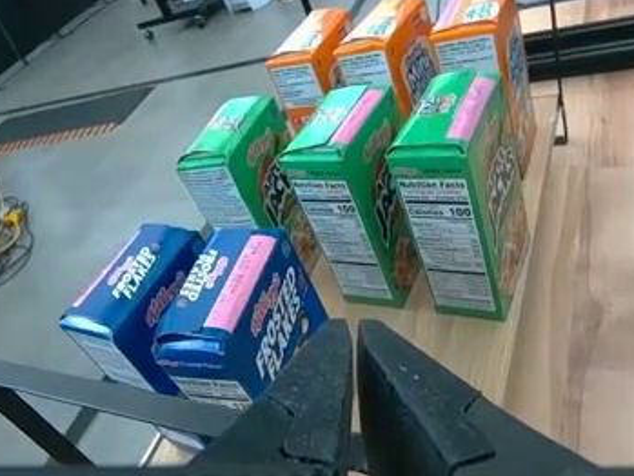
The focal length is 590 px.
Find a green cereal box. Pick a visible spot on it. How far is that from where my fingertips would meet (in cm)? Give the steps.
Where the fingertips would meet: pixel (353, 344), depth: about 11.0 cm
Green cereal box: pixel (453, 157), depth: about 27.4 cm
Ahead = object depth - fingertip depth = 27.4 - 11.0 = 16.4 cm
Right of the fingertips: about 6.2 cm
Down from the fingertips: about -5.8 cm
Distance = sqrt(ahead^2 + right^2 + down^2) = sqrt(16.4^2 + 6.2^2 + (-5.8)^2) = 18.5 cm
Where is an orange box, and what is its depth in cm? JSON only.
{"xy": [478, 39], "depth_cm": 36.2}
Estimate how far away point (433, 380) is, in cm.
7.9
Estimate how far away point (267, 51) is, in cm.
344.1
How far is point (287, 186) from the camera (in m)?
0.406
